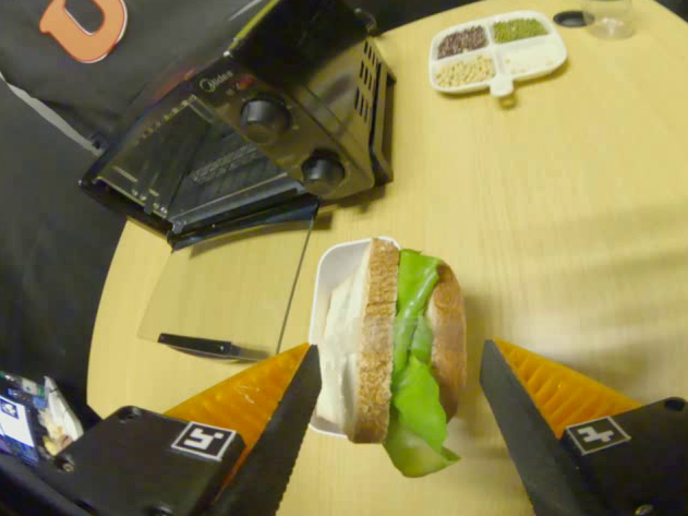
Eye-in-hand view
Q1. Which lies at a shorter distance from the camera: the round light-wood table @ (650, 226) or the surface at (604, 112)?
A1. The closer one is the round light-wood table @ (650, 226).

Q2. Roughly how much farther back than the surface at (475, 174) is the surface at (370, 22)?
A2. Something like 5.6 inches.

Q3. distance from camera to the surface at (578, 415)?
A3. About 3.0 inches.

